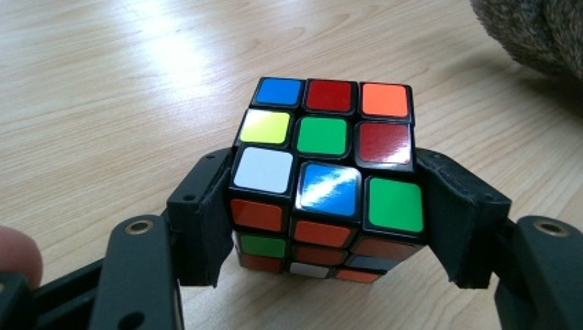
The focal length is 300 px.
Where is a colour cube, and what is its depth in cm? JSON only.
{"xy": [325, 194], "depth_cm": 7.8}
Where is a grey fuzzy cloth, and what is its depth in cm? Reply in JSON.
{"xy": [535, 26], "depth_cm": 17.4}
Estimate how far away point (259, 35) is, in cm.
23.8
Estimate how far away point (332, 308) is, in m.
0.117
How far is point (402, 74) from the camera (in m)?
0.214
